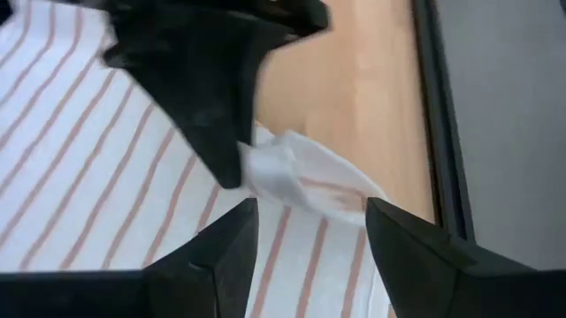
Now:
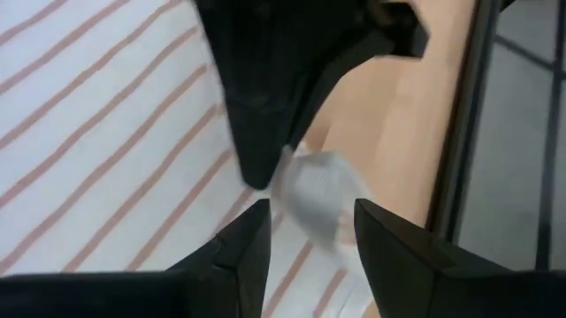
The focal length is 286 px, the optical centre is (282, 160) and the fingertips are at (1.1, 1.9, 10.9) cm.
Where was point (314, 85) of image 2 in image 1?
[237, 85]
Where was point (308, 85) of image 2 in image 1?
[232, 87]
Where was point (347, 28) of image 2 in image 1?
[239, 29]
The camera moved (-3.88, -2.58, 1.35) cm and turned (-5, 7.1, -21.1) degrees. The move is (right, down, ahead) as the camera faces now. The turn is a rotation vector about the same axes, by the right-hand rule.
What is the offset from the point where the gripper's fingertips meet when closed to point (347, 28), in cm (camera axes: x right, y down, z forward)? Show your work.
Match in image 1: (239, 29)
Lens distortion: small
With the camera's turn undone = (239, 29) rotated by (5, -7.1, 21.1) degrees = (258, -18)
Parallax in x = 258 − 347 = -89 px
Pixels from centre = 258 − 282 = -24 px
Depth = (focal length × move right − pixels from centre × move ahead) / parallax = (286 × (-3.88) − (-24) × 1.35) / (-89) = (-1109.68 − (-32.4)) / (-89) = -1077.28 / (-89) = 12.1 cm
Right of the camera = (x − centre x) × depth / focal length = (347 − 282) × 12.1 / 286 = 2.8 cm
Down from the camera = (y − centre y) × depth / focal length = (28 − 160) × 12.1 / 286 = -5.6 cm
From the fingertips = (right, down, depth) − fingertips = (2.8, -5.6, 12.1) − (1.1, 1.9, 10.9) = (1.7, -7.5, 1.2) cm
Between the fingers? no
